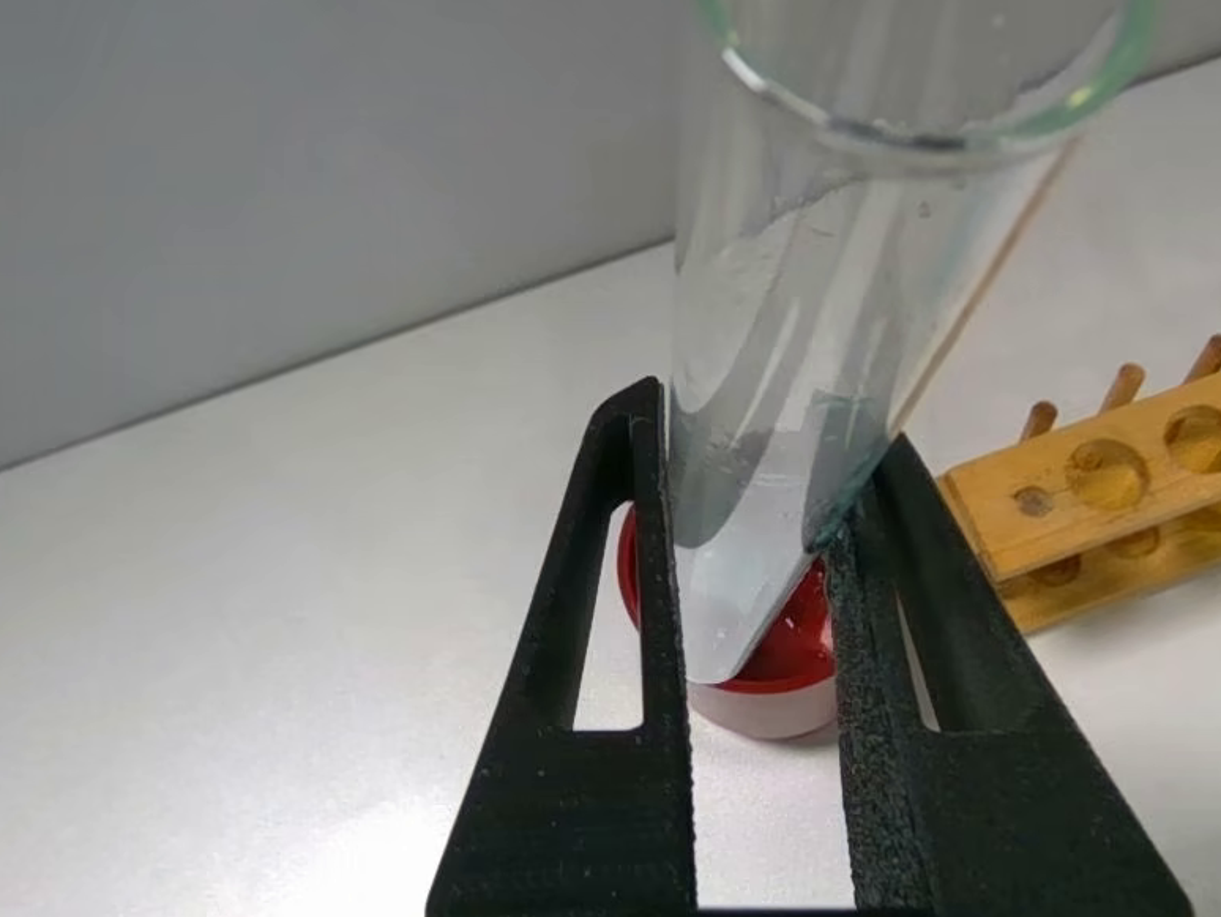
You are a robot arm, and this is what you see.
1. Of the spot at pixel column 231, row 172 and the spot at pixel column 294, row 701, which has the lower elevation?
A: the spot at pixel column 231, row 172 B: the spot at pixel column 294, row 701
B
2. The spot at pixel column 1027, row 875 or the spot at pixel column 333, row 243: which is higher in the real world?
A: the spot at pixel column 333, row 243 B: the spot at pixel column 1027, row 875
B
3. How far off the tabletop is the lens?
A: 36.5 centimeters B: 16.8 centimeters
A
